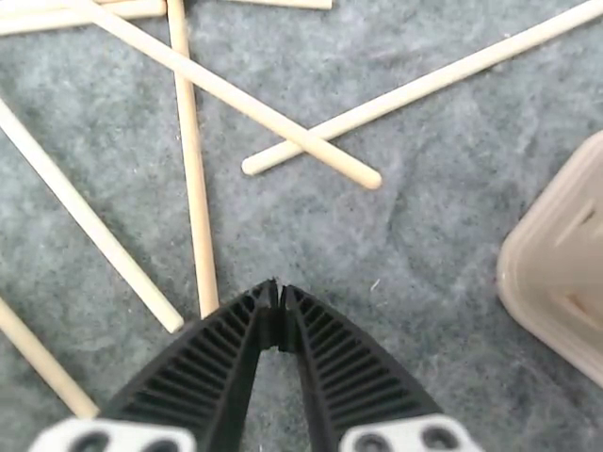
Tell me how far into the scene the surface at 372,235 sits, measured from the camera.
14 cm
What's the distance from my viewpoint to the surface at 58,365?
13 cm
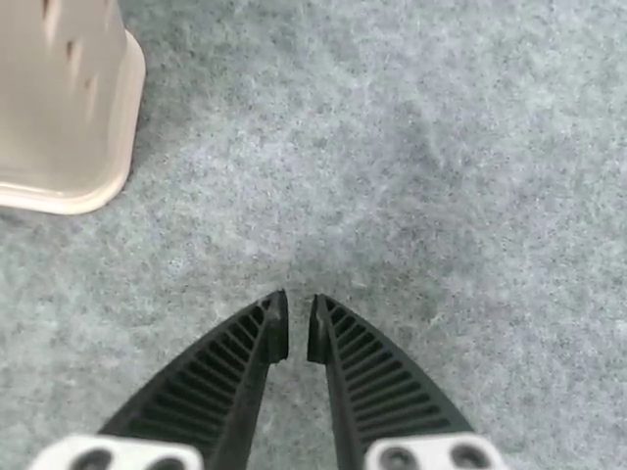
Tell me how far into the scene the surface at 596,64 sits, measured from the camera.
20 cm
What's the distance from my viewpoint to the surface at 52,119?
10 cm
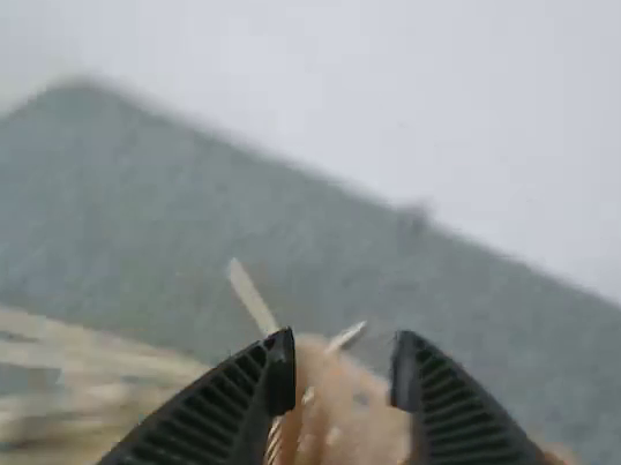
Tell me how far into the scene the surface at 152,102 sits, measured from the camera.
59 cm
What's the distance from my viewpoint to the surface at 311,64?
50 cm
